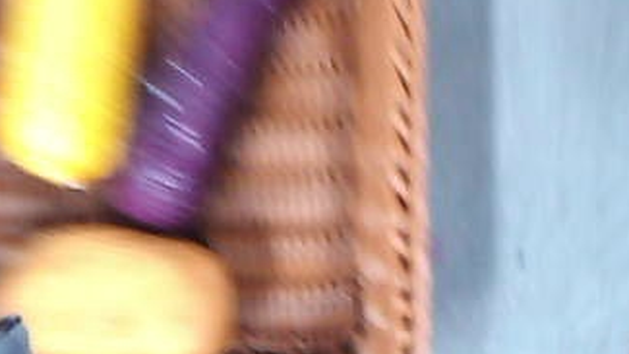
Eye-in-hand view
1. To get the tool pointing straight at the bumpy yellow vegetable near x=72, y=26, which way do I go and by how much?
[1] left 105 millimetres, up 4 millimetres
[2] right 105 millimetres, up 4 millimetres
1
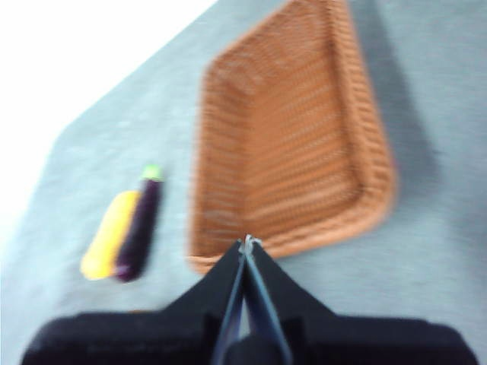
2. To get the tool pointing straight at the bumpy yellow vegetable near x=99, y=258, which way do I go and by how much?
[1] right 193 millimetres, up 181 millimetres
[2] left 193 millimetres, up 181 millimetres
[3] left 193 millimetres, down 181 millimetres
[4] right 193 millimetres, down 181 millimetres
3
